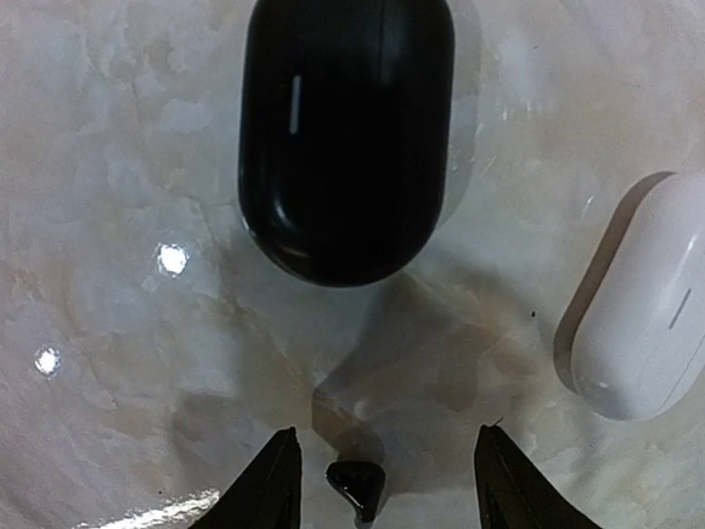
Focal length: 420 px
Along the camera's depth axis, is the small black earbud at 356,480 closer or farther than the closed black oval case at 345,110?

farther

The small black earbud at 356,480 won't move. To reach it, does the closed white oval case at 660,298 go up or down in the image?

down

From the camera's view, to reach the small black earbud at 356,480, which way must the closed white oval case at 660,298 travel horizontally?

left

in this photo, which way does the closed white oval case at 660,298 have to slide to end up at the closed black oval case at 345,110: right or left?

left

